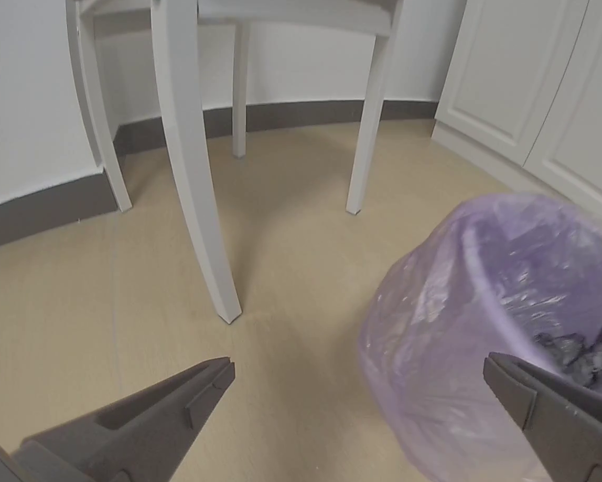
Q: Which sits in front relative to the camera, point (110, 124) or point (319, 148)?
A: point (110, 124)
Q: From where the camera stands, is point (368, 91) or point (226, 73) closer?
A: point (368, 91)
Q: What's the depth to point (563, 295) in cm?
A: 20.3
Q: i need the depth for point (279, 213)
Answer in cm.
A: 55.7
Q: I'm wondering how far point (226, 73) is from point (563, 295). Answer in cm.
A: 89.9
